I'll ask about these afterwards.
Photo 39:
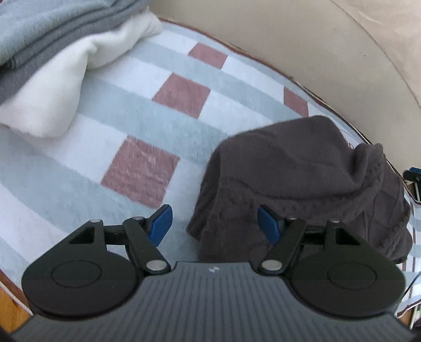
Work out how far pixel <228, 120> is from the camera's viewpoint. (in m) Pixel <228, 120> sits about 0.268 m away.
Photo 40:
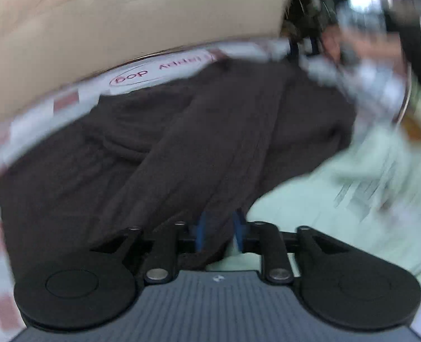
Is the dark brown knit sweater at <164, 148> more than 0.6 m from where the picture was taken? no
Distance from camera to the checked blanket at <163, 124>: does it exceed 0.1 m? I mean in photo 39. yes
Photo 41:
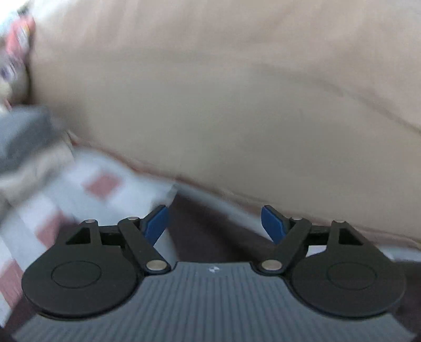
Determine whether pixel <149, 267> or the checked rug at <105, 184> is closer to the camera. Pixel <149, 267> is the nearer one.
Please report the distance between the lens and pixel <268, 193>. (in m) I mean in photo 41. 0.343 m, roughly.
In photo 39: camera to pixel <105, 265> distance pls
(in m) I'd estimate 0.057 m.
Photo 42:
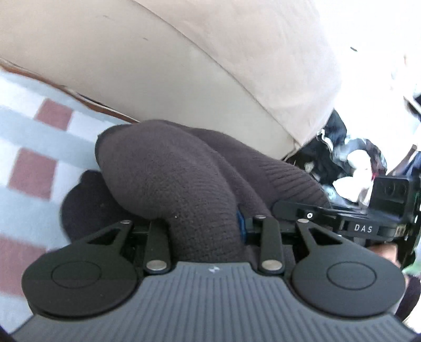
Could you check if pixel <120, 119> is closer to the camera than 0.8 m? yes
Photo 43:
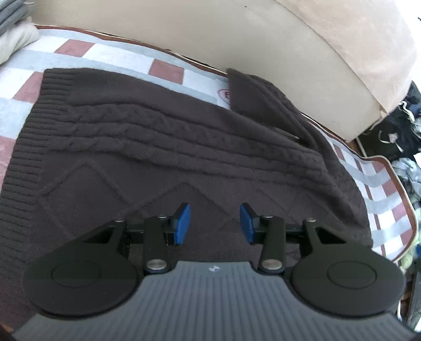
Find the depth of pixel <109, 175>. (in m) The depth is 0.158 m.
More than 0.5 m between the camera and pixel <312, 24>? no
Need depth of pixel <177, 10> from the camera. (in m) It's about 0.286 m away.
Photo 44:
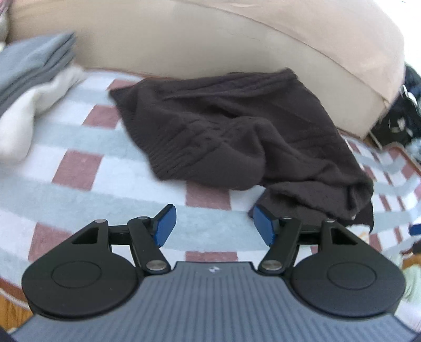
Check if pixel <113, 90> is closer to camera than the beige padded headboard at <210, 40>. yes
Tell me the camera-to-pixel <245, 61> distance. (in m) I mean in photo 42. Around 0.407 m.
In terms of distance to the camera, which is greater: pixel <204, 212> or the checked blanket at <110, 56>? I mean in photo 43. I'd go with the checked blanket at <110, 56>.
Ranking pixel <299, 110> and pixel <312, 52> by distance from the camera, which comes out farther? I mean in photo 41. Pixel <299, 110>, it's more distant.
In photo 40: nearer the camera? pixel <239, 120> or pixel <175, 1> Pixel <239, 120> is closest.
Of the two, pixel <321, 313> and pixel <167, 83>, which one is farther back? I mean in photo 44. Probably pixel <167, 83>.
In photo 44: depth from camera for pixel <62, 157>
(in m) I'd estimate 0.227 m.
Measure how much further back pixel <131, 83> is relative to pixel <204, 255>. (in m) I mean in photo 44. Close to 0.190 m.
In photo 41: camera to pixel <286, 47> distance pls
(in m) The camera is 0.211 m from pixel <286, 47>.
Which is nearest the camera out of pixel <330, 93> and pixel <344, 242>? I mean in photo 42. That would be pixel <344, 242>.
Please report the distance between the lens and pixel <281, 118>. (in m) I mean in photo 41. Depth: 0.268 m.
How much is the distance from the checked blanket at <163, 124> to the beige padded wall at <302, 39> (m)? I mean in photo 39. 0.347 m or so.
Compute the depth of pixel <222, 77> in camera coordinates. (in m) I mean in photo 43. 0.382 m from the camera.
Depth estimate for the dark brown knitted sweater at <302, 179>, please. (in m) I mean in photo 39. Maybe 0.182 m.
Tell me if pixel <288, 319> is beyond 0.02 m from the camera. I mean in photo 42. yes
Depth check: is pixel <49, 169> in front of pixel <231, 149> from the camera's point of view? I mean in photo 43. yes
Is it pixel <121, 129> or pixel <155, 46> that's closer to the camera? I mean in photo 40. I'd say pixel <121, 129>.
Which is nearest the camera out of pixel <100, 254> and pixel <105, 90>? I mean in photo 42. Pixel <100, 254> is nearer the lens.
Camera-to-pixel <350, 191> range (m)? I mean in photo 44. Depth: 0.356 m.
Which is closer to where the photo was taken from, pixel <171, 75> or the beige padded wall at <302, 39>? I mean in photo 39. Pixel <171, 75>.
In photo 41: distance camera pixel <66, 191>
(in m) Looks like 0.280 m.
